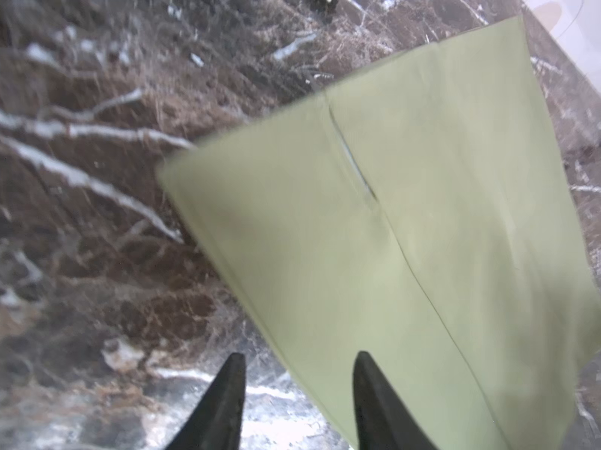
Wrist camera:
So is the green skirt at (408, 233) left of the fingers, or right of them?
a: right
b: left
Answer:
a
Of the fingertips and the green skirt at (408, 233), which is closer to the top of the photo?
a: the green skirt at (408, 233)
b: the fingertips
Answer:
a
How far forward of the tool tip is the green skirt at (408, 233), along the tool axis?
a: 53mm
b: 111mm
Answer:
b
